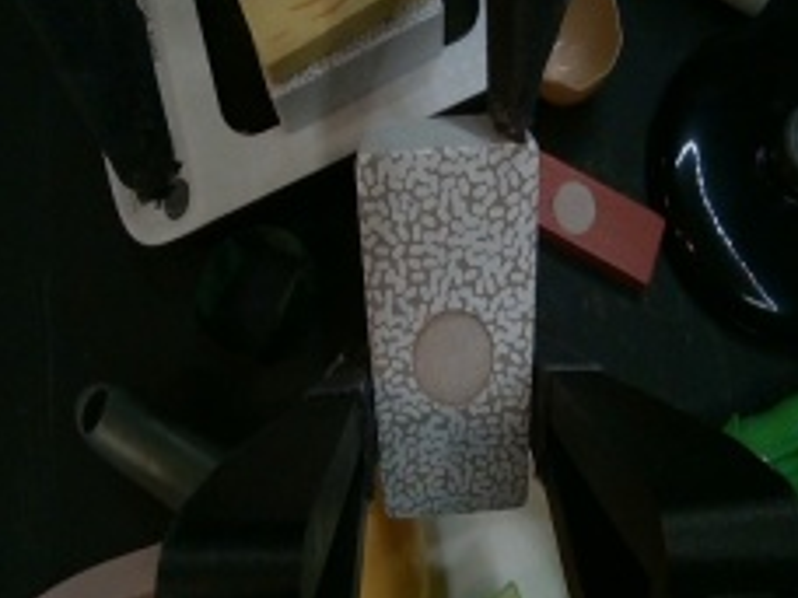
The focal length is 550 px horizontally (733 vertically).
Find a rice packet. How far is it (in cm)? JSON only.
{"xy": [446, 316], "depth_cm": 11.9}
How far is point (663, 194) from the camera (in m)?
0.240
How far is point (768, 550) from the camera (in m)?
0.072
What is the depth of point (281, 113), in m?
0.210
